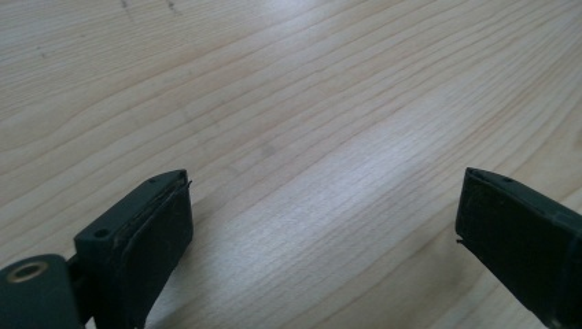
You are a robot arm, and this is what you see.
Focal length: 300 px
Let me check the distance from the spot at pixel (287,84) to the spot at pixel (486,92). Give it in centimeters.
9.4cm
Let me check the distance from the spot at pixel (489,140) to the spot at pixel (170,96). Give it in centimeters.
14.0cm
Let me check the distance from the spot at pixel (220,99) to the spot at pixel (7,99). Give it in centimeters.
9.0cm
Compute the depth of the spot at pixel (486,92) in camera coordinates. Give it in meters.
0.140m
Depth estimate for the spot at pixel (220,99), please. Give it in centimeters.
13.2cm
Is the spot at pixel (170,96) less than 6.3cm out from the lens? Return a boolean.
false
